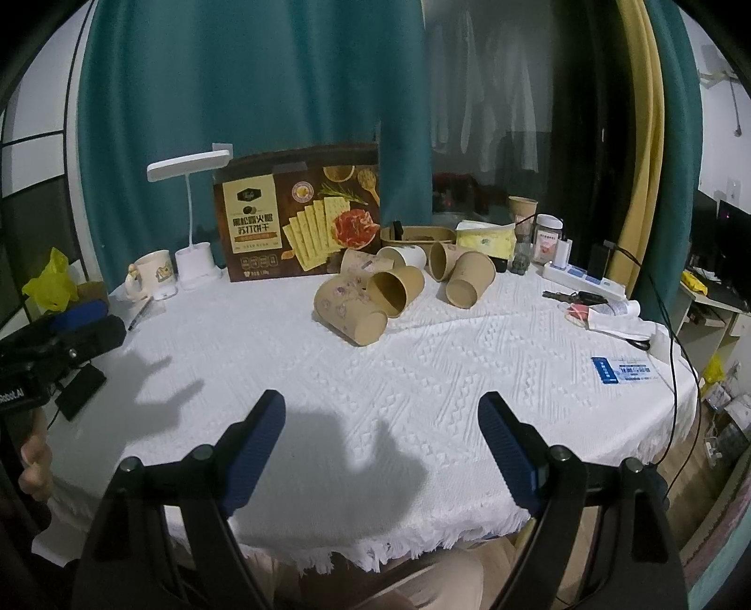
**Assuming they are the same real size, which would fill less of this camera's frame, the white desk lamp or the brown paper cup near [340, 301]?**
the white desk lamp

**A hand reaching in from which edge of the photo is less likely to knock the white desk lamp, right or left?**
right

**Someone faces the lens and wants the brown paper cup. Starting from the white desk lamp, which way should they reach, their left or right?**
left

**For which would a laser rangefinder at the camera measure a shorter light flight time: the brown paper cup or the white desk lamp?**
the brown paper cup

